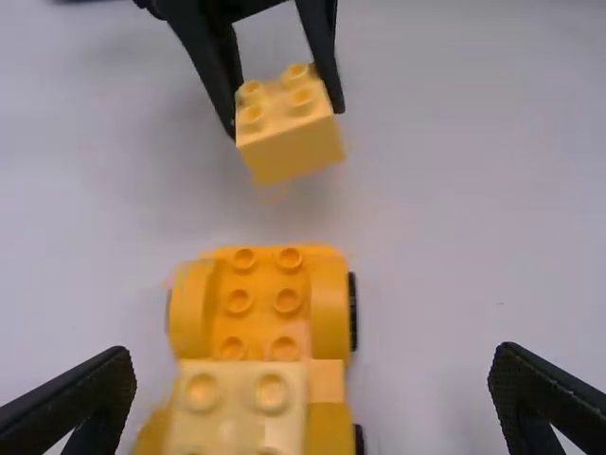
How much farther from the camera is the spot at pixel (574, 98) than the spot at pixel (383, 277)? The spot at pixel (574, 98) is farther by 0.06 metres.
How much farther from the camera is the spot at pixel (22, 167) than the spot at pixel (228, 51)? The spot at pixel (22, 167) is farther by 0.05 metres.
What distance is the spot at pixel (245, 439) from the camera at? About 0.08 metres from the camera.
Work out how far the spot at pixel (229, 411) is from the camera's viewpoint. Roughly 0.09 metres.
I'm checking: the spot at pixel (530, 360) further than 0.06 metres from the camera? yep
